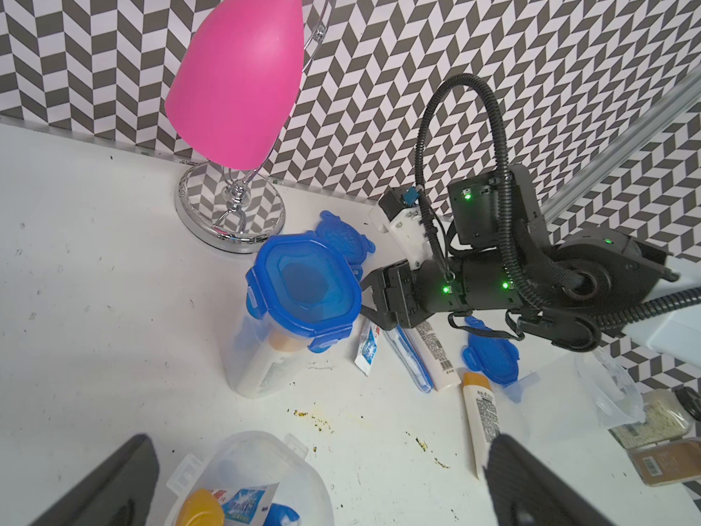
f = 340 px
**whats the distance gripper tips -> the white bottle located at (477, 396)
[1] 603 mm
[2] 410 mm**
2

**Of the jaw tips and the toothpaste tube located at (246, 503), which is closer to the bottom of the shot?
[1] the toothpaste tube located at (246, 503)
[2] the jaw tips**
1

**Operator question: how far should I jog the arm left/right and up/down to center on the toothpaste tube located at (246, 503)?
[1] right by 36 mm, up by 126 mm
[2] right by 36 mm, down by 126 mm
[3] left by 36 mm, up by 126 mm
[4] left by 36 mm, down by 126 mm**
4

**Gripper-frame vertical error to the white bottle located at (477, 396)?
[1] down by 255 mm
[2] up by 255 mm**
1

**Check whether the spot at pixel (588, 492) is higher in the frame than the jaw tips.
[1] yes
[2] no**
2

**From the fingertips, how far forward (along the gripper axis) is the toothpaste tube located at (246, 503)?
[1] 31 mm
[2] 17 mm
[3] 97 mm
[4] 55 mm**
4

